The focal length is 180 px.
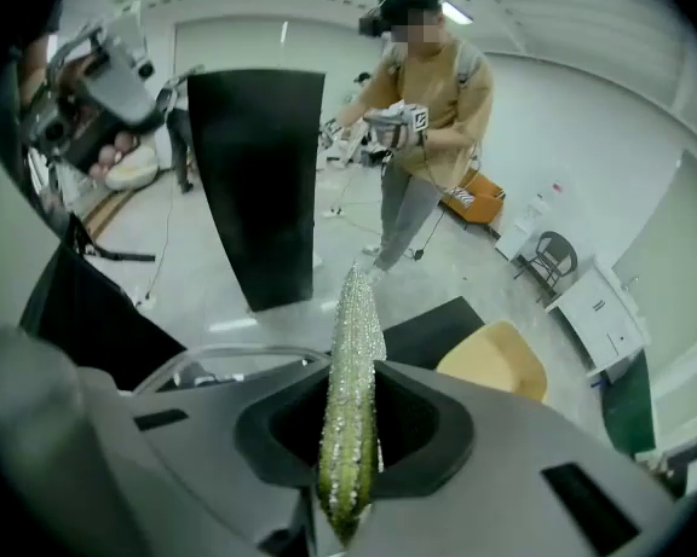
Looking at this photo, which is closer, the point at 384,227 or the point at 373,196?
the point at 384,227

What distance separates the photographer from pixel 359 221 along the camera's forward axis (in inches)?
71.37

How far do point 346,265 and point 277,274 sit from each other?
636 millimetres

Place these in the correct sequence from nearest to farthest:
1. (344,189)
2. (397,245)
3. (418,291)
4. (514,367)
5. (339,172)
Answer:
1. (514,367)
2. (397,245)
3. (418,291)
4. (344,189)
5. (339,172)

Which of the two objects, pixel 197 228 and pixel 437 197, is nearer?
pixel 437 197

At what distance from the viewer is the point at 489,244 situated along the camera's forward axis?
2059 millimetres

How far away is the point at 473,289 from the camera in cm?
142.1

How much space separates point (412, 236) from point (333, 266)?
0.615 m

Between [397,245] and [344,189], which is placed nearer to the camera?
[397,245]

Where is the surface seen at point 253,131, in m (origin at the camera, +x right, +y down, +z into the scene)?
(-0.260, -0.391, 0.374)

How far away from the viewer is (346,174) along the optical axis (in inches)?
106.99

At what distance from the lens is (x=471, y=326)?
0.227 metres

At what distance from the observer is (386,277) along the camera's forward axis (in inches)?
53.50

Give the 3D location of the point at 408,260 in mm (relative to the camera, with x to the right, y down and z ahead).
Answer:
(525, -158, 1536)

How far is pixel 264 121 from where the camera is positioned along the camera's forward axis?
1.202 feet

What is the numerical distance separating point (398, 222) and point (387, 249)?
0.201 meters

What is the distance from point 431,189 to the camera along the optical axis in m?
0.758

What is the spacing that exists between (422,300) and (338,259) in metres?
0.710

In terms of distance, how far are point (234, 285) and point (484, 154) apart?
3446 mm

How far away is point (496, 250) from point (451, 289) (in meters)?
1.358

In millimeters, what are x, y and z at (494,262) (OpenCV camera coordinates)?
(1722, -175, 1782)

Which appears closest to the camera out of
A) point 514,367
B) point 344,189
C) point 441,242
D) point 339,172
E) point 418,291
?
point 514,367

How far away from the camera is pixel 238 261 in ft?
2.230
